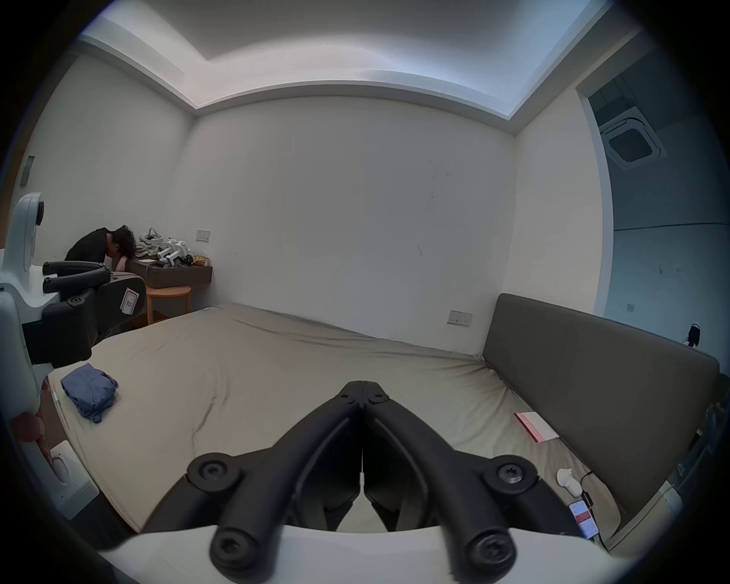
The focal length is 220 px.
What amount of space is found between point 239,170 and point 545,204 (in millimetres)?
2277

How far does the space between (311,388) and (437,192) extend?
4.654 ft

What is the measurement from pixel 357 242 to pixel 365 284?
29.3 centimetres

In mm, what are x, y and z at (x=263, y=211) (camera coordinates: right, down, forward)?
(-772, -617, 1452)

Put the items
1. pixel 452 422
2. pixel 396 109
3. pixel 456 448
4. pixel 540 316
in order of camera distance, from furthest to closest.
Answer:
pixel 396 109 > pixel 540 316 > pixel 452 422 > pixel 456 448

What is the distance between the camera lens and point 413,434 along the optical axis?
0.063 meters

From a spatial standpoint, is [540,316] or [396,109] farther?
[396,109]

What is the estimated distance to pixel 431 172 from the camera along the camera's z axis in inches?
52.89

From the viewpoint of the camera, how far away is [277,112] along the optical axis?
1344 mm

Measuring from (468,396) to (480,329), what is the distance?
2.325ft

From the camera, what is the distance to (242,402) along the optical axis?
0.562 metres

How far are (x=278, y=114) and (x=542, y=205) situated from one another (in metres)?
2.147

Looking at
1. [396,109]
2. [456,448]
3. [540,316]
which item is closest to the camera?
[456,448]

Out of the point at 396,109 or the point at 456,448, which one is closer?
the point at 456,448

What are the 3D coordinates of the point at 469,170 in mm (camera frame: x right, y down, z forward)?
(773, -902, 1318)

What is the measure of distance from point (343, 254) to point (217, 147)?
1661mm

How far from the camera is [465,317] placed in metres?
1.437

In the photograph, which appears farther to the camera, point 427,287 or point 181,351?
point 427,287

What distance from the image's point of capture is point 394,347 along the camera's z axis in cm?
136.3

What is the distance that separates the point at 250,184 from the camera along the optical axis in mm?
1434

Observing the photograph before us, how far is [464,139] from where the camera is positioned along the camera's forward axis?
1287 mm

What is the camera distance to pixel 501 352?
1171 mm

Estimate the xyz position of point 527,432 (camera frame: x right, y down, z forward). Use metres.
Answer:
(0.649, 0.561, 0.578)
